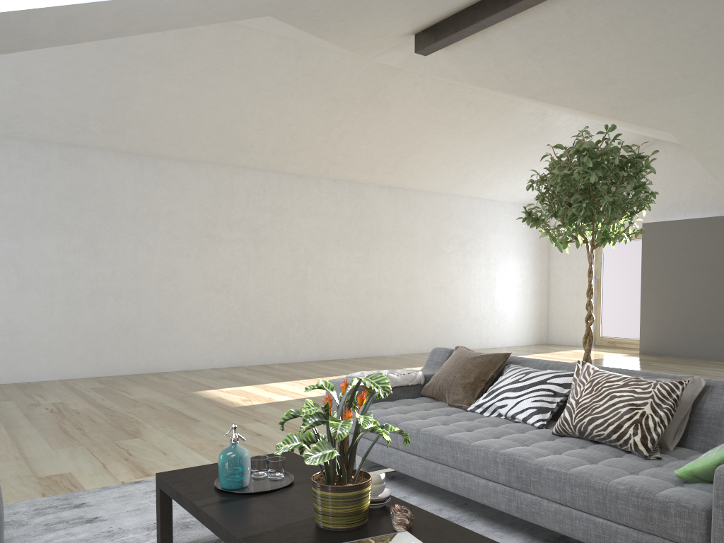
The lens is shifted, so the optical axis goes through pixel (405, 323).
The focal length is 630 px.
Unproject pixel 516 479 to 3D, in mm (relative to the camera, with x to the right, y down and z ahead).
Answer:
(451, 634, 2546)

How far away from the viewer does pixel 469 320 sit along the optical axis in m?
11.5

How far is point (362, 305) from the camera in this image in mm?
10027

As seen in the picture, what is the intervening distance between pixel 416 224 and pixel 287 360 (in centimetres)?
326

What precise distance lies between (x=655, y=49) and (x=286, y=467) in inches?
200

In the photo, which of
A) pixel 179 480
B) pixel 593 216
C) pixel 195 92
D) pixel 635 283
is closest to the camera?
pixel 179 480

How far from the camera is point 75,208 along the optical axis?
7.47 metres

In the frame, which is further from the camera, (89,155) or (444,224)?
(444,224)

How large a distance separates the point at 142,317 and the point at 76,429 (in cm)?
340

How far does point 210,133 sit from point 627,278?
7.70 meters

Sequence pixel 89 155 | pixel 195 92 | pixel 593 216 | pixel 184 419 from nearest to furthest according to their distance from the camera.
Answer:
1. pixel 593 216
2. pixel 184 419
3. pixel 195 92
4. pixel 89 155

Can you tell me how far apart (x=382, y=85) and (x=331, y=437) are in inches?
258

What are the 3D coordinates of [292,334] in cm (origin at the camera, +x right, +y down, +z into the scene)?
(-167, 16, 929)

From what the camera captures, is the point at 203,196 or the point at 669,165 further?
the point at 669,165

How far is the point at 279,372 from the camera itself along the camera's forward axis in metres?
8.20

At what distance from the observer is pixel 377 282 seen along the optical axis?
33.4 ft

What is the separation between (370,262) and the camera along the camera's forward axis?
1008 centimetres

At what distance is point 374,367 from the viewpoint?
345 inches

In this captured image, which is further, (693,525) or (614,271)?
(614,271)

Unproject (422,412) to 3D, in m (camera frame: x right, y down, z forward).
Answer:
(0.09, 0.48, 3.39)

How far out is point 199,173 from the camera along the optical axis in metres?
8.35

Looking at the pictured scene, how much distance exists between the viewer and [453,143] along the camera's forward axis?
9.38m

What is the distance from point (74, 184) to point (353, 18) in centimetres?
453
